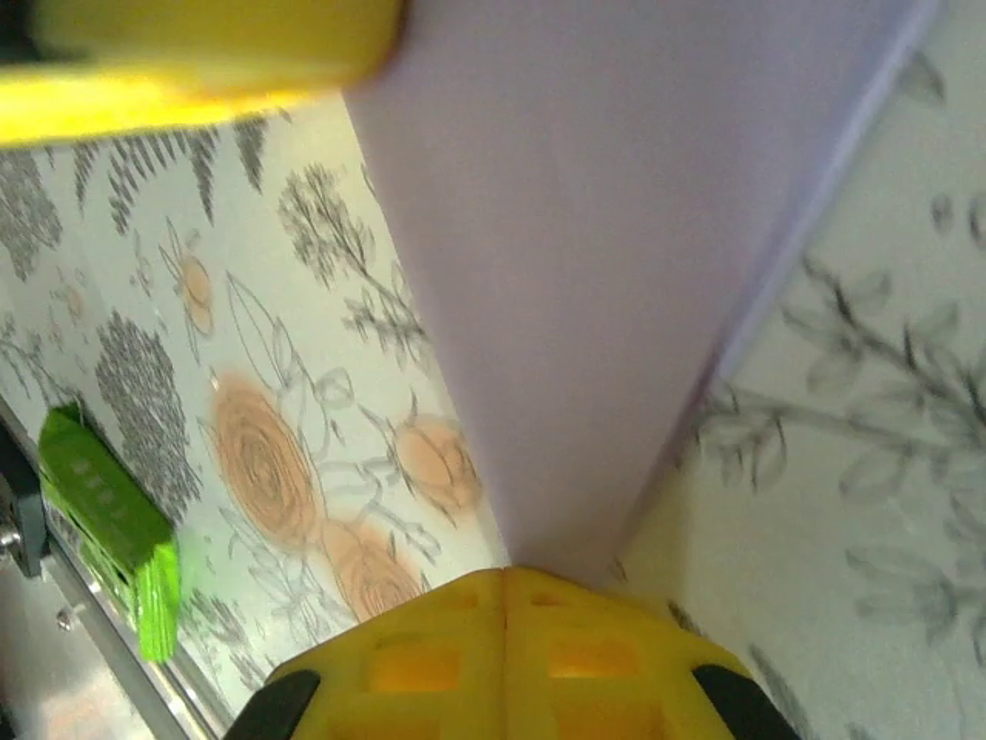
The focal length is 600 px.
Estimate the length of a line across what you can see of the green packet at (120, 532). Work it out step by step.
Real size ≈ 8.0 cm
Edges: (48, 415), (176, 622)
Size in pixels = √((176 - 48)² + (622 - 415)²) = 243 px
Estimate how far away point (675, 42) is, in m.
0.058
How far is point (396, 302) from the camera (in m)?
0.093
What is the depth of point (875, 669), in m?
0.063
